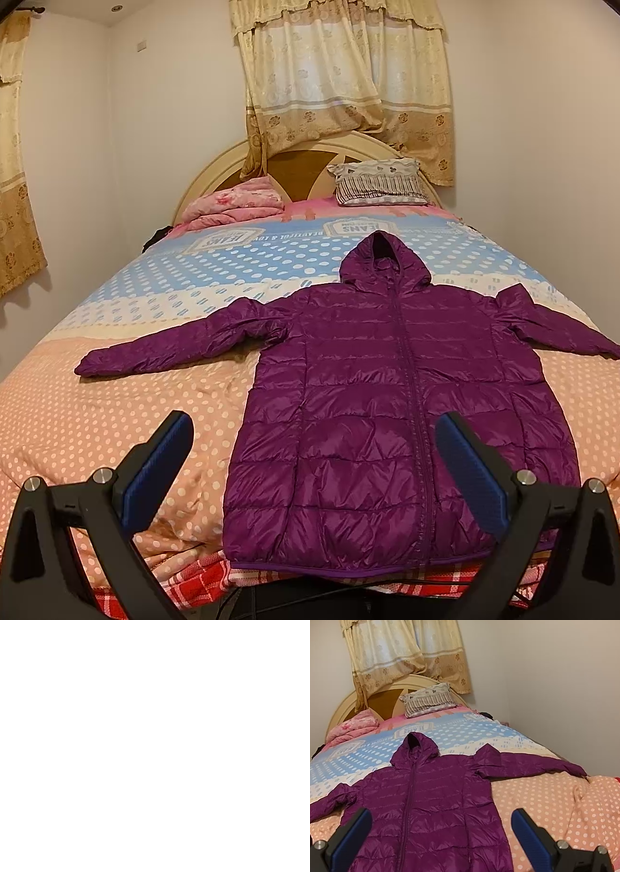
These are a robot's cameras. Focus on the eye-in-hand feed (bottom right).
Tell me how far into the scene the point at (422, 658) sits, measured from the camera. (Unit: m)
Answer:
1.647 metres.
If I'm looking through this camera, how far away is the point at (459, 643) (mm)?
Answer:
1740 millimetres.
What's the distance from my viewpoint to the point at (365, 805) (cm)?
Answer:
39.4 centimetres.
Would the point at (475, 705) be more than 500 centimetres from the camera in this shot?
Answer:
No.
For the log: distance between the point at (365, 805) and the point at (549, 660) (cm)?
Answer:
165.2 centimetres.
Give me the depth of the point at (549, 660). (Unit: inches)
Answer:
48.1 inches.
